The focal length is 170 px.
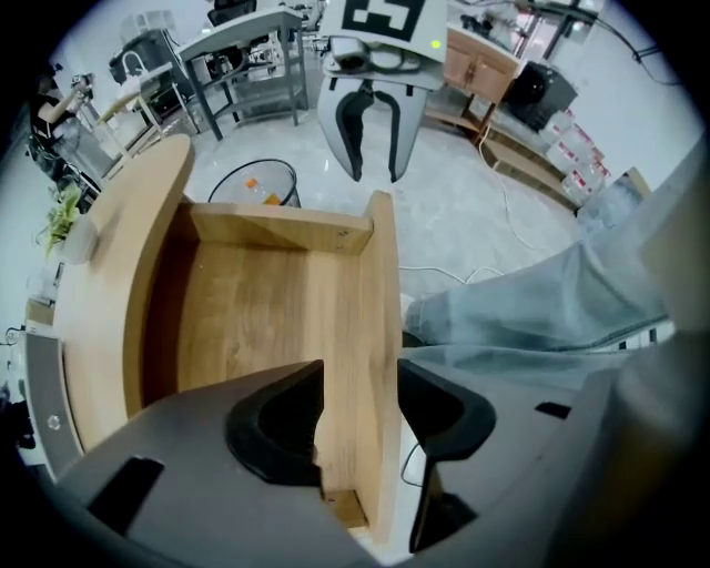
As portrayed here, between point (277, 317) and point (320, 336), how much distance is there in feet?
0.17

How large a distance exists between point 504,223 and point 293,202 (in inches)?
38.90

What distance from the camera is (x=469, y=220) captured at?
677mm

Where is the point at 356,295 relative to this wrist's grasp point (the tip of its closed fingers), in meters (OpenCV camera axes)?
(-0.011, -0.037, 0.084)

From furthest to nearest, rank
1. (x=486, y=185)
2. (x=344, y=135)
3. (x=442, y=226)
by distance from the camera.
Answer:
(x=486, y=185), (x=442, y=226), (x=344, y=135)

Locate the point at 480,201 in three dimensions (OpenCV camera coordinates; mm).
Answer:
(648, -429, 730)

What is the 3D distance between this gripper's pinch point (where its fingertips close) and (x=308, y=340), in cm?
9.0

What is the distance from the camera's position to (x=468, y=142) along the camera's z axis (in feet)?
3.18

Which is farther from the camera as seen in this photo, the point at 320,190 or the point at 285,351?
the point at 320,190

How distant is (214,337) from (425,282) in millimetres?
581

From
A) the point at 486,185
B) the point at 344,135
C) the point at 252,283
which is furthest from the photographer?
the point at 486,185

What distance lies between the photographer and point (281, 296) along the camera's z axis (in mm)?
179

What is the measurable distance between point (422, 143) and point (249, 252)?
1228 millimetres

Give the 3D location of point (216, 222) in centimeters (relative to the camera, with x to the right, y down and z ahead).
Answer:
(-16.0, -6.6, 14.8)

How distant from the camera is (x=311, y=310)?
18.2 centimetres

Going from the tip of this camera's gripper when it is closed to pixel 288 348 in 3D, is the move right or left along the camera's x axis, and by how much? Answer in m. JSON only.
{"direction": "left", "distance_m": 0.084}

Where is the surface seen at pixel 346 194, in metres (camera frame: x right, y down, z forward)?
(-0.056, -0.373, 0.670)

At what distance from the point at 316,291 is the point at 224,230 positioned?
0.424 feet

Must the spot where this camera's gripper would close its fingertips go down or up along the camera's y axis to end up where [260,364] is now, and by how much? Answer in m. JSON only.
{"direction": "down", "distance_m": 0.025}

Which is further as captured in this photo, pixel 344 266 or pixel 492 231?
pixel 492 231

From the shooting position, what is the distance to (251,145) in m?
0.79

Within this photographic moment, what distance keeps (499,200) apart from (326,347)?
1.18 m

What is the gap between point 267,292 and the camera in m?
0.18

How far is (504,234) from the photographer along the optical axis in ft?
2.20

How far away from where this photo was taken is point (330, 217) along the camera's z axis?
0.16 meters

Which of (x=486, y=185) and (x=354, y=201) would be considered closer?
(x=354, y=201)

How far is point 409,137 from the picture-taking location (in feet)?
0.42
